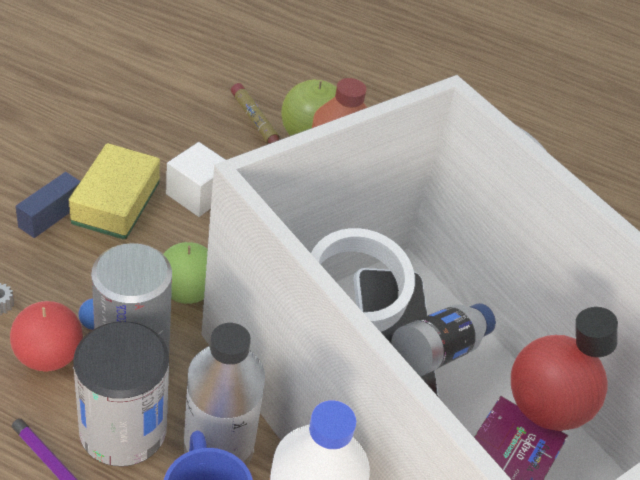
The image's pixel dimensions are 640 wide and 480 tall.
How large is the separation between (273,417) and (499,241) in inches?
10.42

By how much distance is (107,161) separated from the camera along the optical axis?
101.6cm

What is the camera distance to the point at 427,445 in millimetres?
651

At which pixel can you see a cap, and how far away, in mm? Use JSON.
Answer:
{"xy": [596, 331], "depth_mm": 752}

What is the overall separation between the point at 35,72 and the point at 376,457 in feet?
2.236

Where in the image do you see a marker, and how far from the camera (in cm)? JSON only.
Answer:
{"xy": [254, 113], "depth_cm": 113.5}

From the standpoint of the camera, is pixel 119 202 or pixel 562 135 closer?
pixel 119 202

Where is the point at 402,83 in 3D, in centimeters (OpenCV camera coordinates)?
(10.5, -19.9, 123.7)

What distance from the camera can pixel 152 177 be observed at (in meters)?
1.022

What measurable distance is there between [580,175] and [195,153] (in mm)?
462

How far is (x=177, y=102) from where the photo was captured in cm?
115.3

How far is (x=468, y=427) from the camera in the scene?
35.04 inches

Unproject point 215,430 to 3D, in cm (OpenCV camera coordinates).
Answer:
(-8.3, 15.1, 77.1)

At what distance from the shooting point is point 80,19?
1239 mm

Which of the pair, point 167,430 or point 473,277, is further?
point 473,277

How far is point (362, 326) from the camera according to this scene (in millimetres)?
675

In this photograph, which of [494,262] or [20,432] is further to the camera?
[494,262]

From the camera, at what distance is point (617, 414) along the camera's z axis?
860 millimetres

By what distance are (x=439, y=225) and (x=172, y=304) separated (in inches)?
10.85
